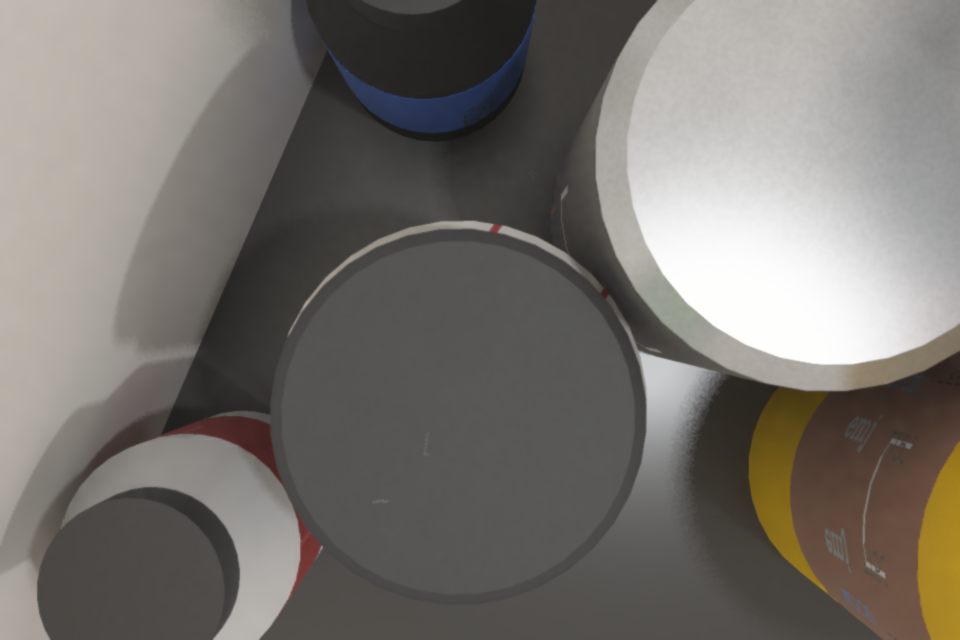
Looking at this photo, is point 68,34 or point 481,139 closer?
point 68,34

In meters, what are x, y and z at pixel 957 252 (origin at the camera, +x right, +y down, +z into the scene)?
(0.066, -0.009, 0.175)

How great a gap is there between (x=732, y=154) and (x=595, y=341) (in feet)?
0.11

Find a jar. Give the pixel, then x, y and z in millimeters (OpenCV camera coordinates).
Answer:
[459,413], at (-3, 14, 186)

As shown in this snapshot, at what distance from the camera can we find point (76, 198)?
175 millimetres

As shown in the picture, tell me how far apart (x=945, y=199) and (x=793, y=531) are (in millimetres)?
104

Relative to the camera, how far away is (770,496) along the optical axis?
27.6 centimetres

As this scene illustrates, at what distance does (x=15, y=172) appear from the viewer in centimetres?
15.1

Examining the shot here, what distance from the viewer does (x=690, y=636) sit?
0.977ft

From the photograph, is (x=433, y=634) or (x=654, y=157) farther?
(x=433, y=634)

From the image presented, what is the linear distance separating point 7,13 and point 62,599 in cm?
10.5

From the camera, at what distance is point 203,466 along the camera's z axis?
0.737ft

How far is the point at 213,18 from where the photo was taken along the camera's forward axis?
201 millimetres

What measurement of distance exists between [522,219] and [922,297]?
0.439 feet

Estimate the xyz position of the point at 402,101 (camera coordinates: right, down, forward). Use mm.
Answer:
(-15, -42, 243)

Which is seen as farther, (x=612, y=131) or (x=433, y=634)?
(x=433, y=634)

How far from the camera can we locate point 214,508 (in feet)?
0.71

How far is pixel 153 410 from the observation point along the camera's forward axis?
279 millimetres
